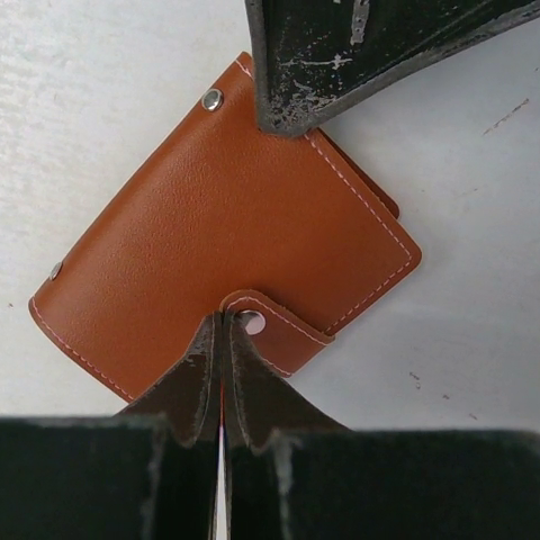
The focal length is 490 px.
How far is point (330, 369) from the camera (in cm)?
18.1
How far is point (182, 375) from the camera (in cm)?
9.6
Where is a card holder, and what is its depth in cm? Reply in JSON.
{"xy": [248, 225], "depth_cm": 14.5}
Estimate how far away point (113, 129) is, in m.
0.151
